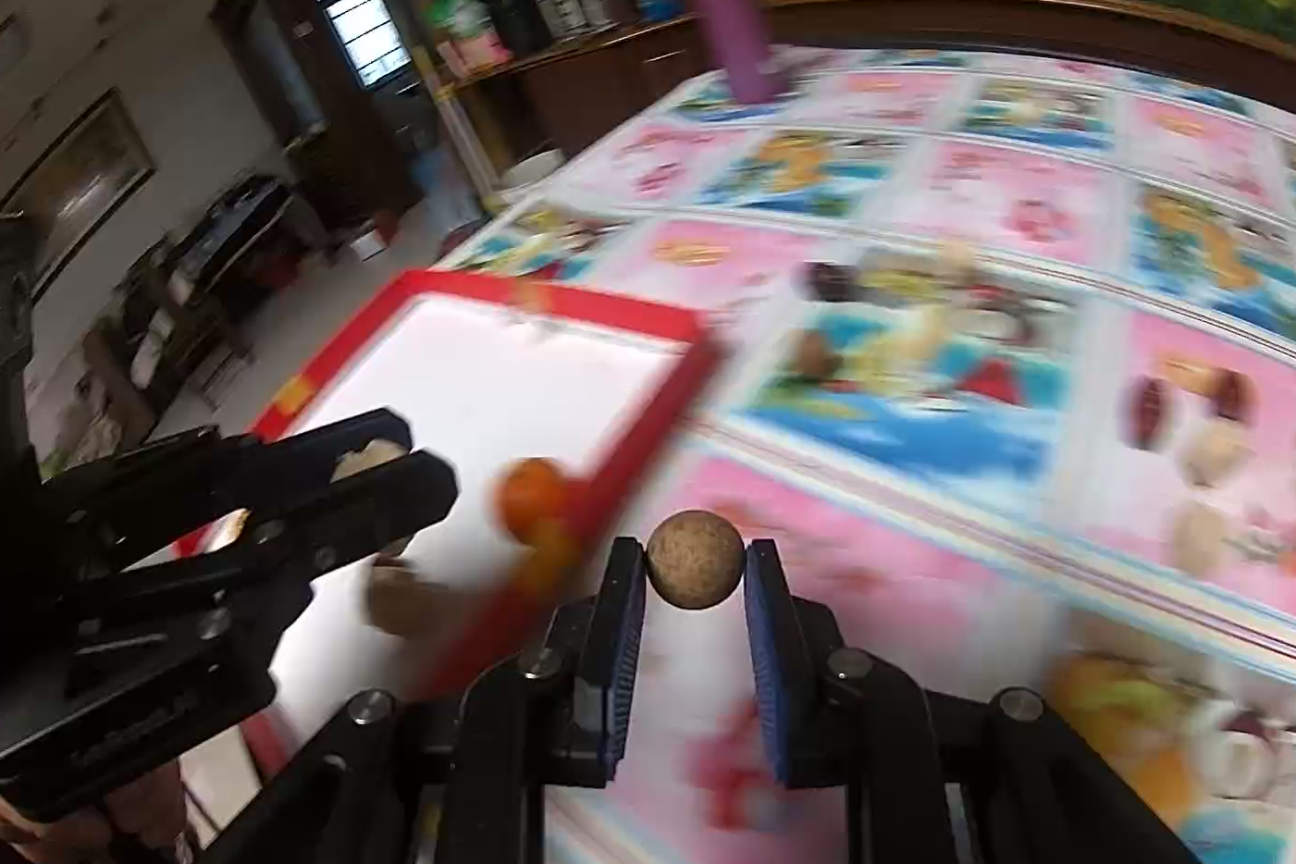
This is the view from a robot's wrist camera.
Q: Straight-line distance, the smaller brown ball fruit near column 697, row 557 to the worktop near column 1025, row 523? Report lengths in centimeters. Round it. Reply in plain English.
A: About 12 cm.
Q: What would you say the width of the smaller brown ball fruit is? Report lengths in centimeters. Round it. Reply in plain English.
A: Just about 2 cm.
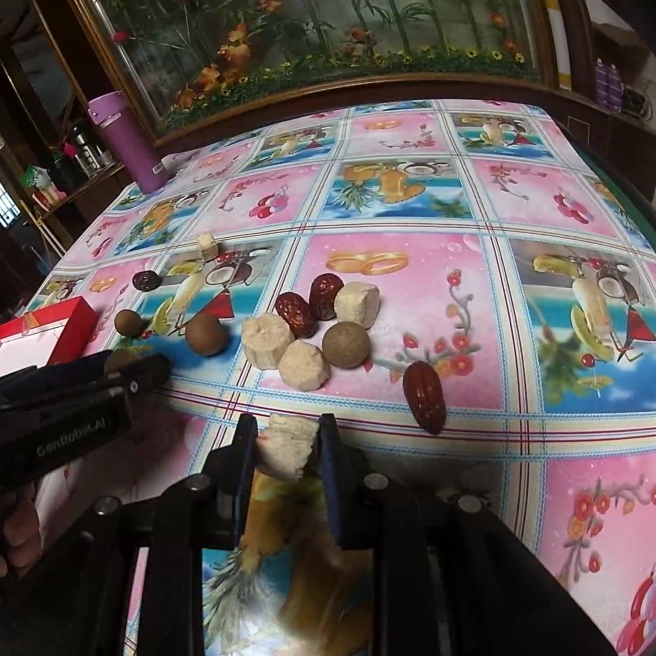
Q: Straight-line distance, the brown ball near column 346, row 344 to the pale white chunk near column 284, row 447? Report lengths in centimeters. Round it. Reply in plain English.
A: About 6 cm.
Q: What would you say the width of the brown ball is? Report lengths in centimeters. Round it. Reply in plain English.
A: Just about 2 cm.
